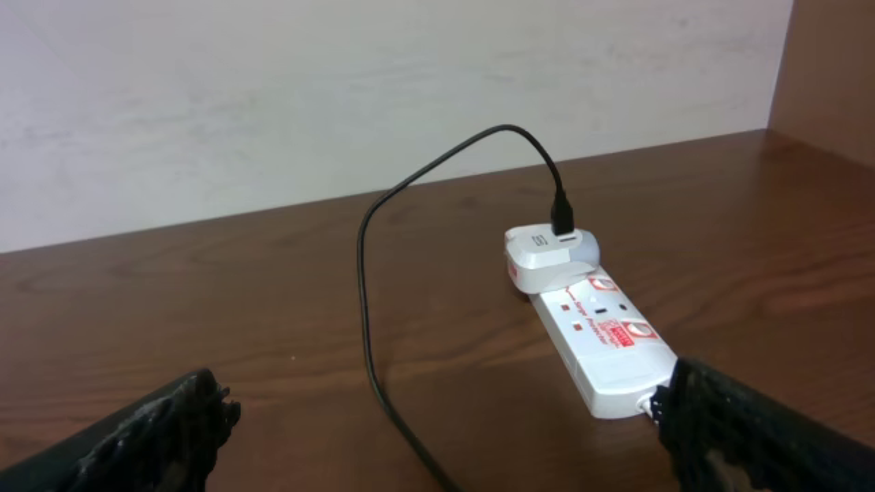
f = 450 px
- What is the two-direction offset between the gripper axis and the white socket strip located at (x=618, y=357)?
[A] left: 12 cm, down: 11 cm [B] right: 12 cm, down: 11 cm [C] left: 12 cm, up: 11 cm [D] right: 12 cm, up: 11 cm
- B
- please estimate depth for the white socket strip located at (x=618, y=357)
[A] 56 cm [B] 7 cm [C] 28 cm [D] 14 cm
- C
